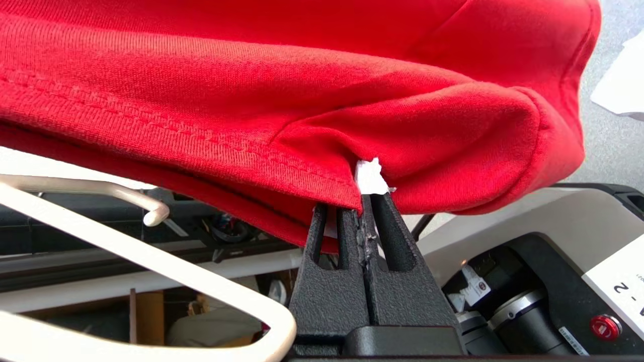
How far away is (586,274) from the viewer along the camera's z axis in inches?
15.60

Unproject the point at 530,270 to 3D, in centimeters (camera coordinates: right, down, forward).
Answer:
(31.6, 13.2, 49.6)

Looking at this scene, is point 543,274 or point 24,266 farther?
point 24,266

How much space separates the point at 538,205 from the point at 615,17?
38.6 cm

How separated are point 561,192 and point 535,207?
3.9 cm

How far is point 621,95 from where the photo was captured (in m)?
0.286

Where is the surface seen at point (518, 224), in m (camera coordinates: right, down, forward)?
(0.281, 0.058, 0.467)

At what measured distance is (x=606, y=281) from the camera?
0.377m

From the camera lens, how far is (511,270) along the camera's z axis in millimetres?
514

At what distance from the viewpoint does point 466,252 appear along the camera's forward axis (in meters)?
0.541

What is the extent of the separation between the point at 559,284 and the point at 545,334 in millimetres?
105

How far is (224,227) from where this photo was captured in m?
0.458

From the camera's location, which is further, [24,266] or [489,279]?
[24,266]

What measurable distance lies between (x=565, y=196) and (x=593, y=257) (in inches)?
3.04

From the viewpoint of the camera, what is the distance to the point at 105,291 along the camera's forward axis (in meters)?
1.023

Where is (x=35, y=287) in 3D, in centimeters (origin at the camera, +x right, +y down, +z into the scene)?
(-81.7, 29.2, 91.7)

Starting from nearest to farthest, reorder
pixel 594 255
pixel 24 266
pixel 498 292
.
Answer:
pixel 594 255, pixel 498 292, pixel 24 266

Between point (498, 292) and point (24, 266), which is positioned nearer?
point (498, 292)

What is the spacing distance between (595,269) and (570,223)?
5.8cm

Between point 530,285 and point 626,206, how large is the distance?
0.205m

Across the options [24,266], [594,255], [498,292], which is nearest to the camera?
[594,255]

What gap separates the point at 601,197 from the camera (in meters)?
0.378

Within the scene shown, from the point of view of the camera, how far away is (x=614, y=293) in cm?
37.2
